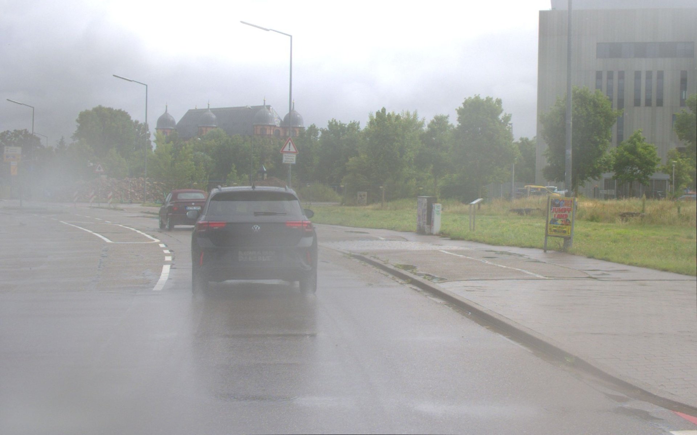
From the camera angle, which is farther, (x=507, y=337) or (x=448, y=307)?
(x=448, y=307)

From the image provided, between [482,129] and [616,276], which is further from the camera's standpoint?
[482,129]

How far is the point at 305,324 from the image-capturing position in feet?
54.2

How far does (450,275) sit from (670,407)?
1174 centimetres

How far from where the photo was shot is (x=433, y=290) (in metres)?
18.6

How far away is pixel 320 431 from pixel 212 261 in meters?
8.85

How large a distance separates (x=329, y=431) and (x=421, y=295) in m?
9.93

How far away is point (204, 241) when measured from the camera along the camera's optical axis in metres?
16.5

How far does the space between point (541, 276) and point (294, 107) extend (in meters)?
37.0

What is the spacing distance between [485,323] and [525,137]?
197 feet

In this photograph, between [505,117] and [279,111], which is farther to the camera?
[505,117]

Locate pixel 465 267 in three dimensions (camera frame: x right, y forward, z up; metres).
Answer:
(2.13, 22.20, -0.96)

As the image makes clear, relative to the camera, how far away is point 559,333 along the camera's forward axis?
12.6 metres

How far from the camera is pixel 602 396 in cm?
924

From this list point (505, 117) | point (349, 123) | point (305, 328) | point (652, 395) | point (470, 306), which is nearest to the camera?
point (652, 395)

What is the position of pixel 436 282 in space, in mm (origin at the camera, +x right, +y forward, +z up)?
(1363, 18827, -1051)

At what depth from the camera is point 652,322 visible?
13.2 meters

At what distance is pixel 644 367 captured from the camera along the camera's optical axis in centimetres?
1049

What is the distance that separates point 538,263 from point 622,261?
6.46 ft

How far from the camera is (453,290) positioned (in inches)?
690

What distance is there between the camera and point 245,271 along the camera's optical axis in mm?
16474

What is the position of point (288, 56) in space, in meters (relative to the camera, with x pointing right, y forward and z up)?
(-2.60, 56.15, 7.03)

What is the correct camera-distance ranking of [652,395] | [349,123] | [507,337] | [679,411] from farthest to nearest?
[349,123], [507,337], [652,395], [679,411]
